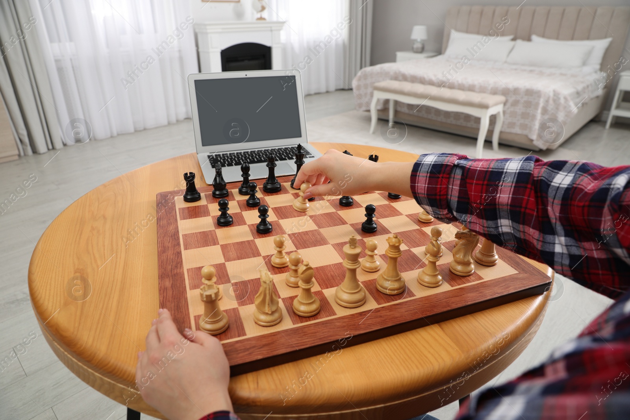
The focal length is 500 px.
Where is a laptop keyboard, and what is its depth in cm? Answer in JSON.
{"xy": [256, 156], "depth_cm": 149.1}
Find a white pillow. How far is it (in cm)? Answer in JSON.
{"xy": [549, 54], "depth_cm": 364.1}
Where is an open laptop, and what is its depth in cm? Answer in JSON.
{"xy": [247, 121], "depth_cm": 151.1}
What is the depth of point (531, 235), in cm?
98.7
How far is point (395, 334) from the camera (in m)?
0.97
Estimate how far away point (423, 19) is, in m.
4.90
